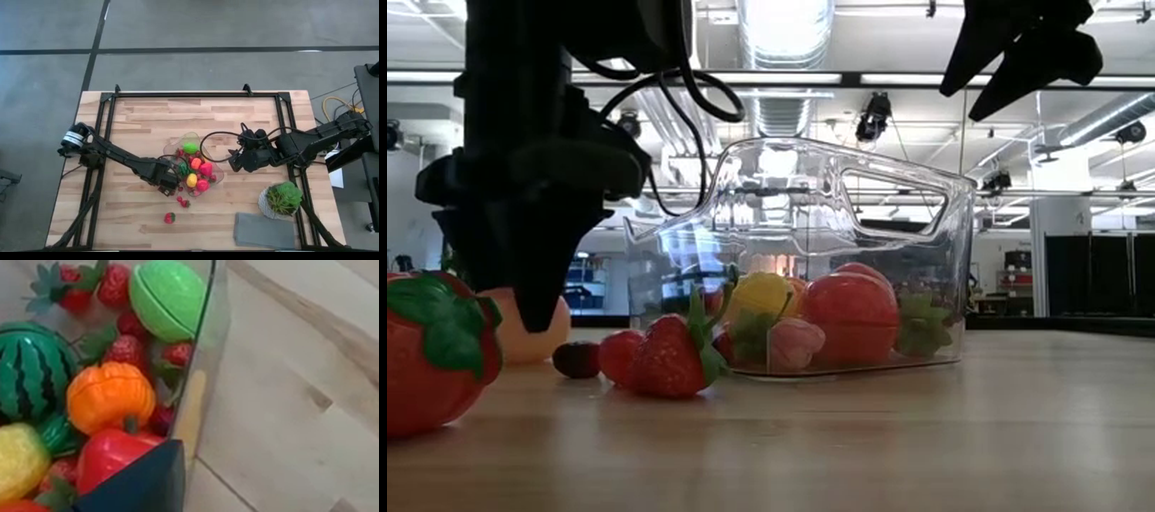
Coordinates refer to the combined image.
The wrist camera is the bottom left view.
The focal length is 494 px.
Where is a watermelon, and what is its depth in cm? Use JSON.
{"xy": [24, 368], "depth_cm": 29.1}
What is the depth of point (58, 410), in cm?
30.4
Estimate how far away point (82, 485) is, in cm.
26.7
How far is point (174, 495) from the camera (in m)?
0.093
